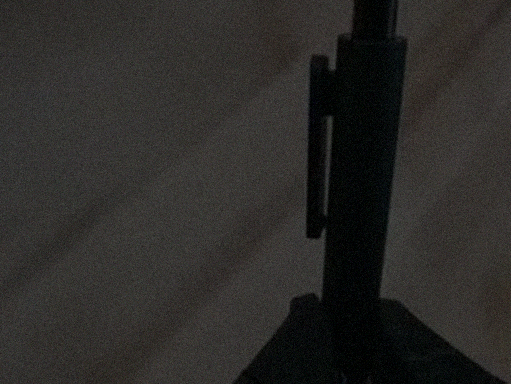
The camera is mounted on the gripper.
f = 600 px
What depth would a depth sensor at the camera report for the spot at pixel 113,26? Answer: ~0.221 meters
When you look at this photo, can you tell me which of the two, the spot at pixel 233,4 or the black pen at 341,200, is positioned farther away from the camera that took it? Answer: The spot at pixel 233,4
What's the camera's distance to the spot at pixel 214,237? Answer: ~0.216 meters
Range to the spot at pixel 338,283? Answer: ~0.096 meters
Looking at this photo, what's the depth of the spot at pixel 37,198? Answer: ~0.190 meters
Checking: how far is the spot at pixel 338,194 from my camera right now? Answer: ~0.092 meters
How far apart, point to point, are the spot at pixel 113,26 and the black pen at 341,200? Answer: ~0.156 meters
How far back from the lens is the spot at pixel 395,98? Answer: ~0.088 meters
